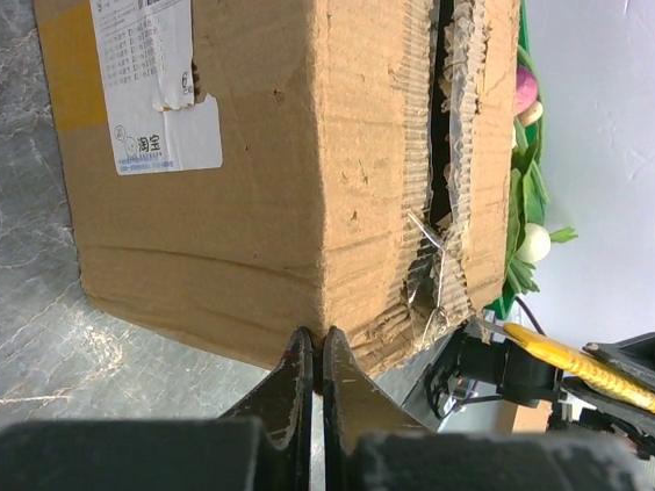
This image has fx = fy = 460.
range to the box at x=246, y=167 from gripper tips: 5.9 cm
